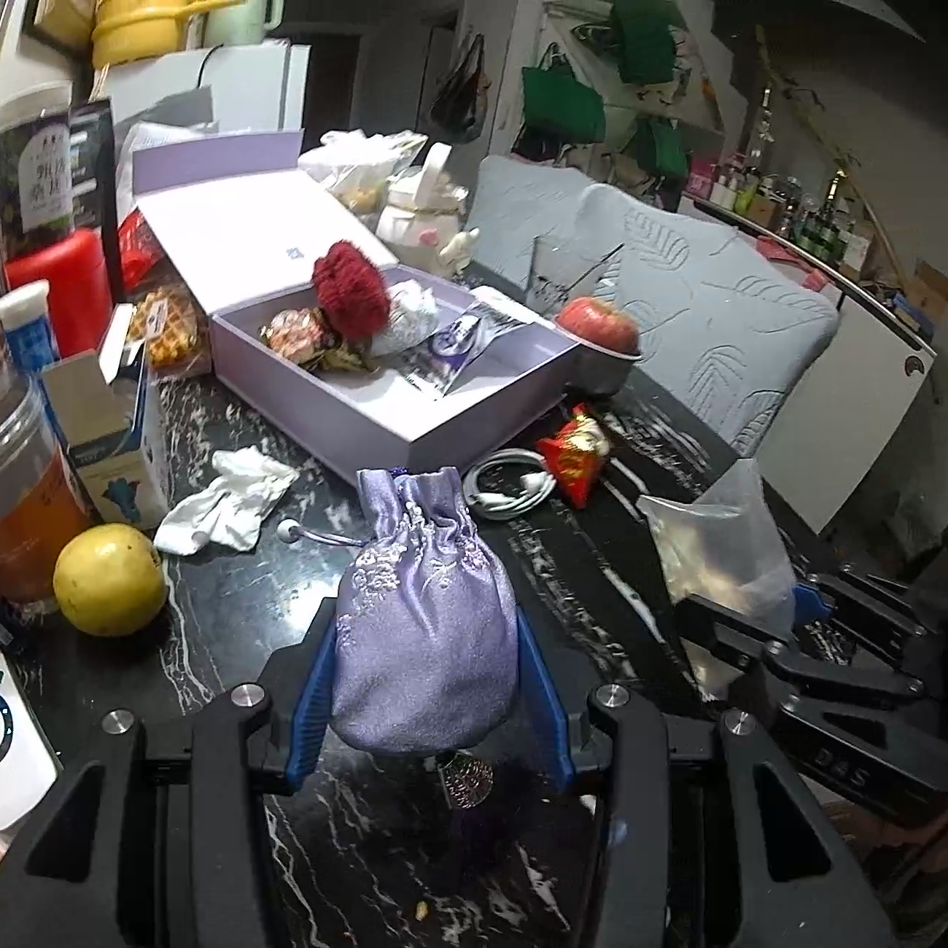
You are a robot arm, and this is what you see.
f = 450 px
[request] For a narrow frame that holds only half the photo, right or left, which half should go in so the lemon at (108, 574) is included?
[reply] left
[request] If I'm facing the camera, should I look to my right or left of the lilac pouch at (424, 676) to find the lemon at (108, 574)?
[reply] right
[request] If the picture were rotated 90 degrees clockwise, would the white tissue at (226, 515) appear below or above the lilac pouch at (424, 676)?
[reply] above
[request] Poking the white tissue at (226, 515) so it moves toward the image's vertical centre line: left or right side?
[reply] left
